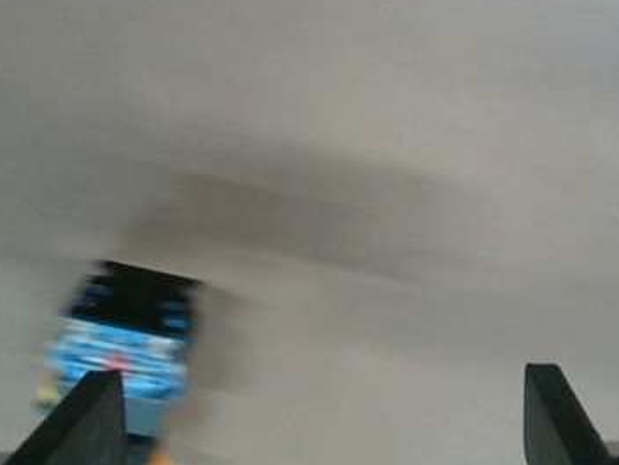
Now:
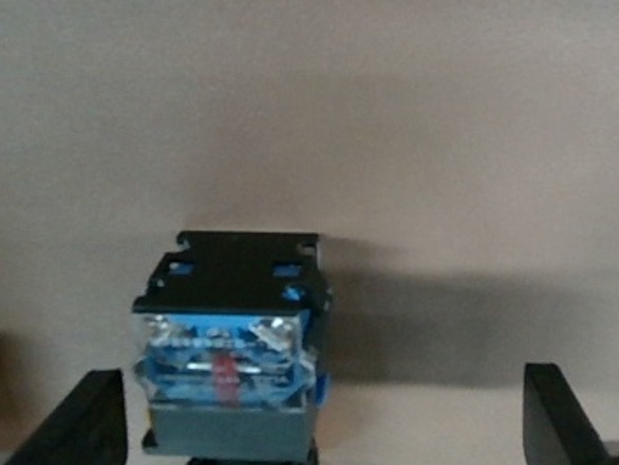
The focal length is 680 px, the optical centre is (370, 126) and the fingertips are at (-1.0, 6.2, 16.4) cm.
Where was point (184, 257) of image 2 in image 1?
[103, 281]
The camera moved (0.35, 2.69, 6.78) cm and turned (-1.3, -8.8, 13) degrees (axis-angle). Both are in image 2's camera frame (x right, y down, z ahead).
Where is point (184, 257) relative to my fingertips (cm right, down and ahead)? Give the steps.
Same point in image 1: (103, 281)
Lens distortion: small
Without the rotation = (103, 281) rotated by (1.3, 8.8, -13) degrees = (255, 301)
Disparity in x = 255 - 184 = 71 px
Pixels from centre = 255 - 370 = -115 px
Depth = (focal length · move right - pixels from centre · move ahead) / disparity = (680 · 0.35 - (-115) · 6.78) / 71 = (238 - (-779.7)) / 71 = 1017.7 / 71 = 14.3 cm
Right of the camera = (x - centre x) · depth / focal length = (184 - 370) · 14.3 / 680 = -3.9 cm
Down from the camera = (y - centre y) · depth / focal length = (257 - 126) · 14.3 / 680 = 2.8 cm
Offset = (right, down, depth) - fingertips = (-3.9, 2.8, 14.3) - (-1.0, 6.2, 16.4) = (-2.9, -3.4, -2.1) cm
Would closing now pinch that exact spot? no
